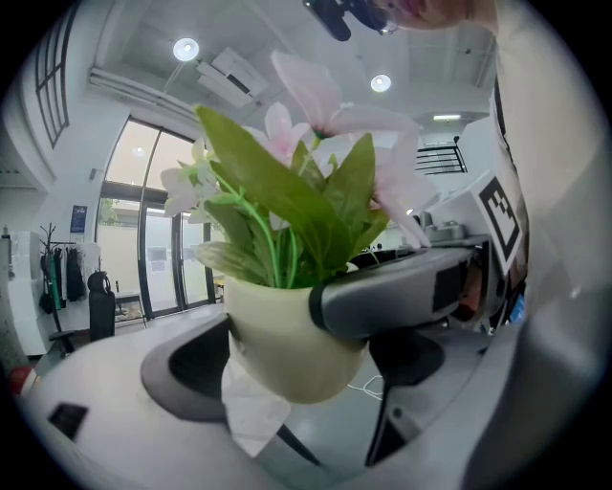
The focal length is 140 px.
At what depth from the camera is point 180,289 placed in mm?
2478

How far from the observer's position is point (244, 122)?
3329 mm

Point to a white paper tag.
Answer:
[250, 413]

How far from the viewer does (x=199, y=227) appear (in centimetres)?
306.0

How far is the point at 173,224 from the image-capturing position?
2496 mm

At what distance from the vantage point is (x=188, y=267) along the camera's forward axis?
8.973 feet

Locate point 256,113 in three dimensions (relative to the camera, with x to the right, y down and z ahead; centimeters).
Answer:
(-140.5, -371.6, 312.5)

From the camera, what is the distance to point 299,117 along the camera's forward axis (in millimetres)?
3429

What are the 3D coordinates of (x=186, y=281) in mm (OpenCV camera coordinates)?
(-2692, 846, 2652)

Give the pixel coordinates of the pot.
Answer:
(282, 335)

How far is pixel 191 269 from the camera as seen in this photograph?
2795 mm

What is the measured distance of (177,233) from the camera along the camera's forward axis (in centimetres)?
257.4
